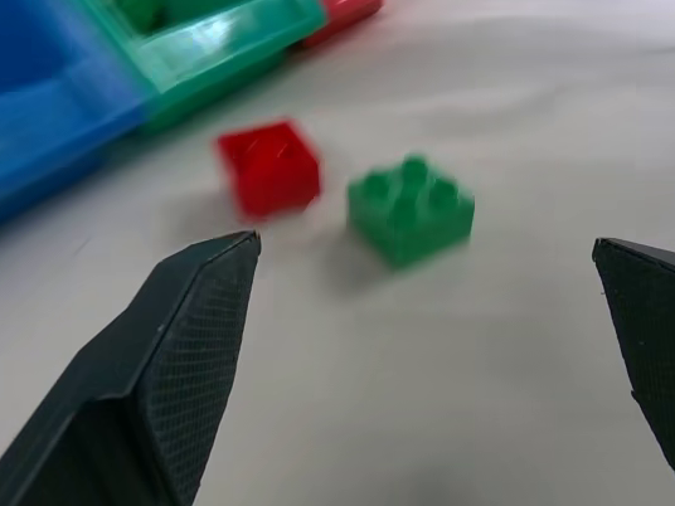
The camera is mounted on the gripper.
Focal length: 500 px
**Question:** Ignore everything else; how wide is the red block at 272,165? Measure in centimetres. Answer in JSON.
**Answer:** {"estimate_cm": 3.1}

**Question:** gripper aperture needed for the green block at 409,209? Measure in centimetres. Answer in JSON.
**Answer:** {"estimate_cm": 3.9}

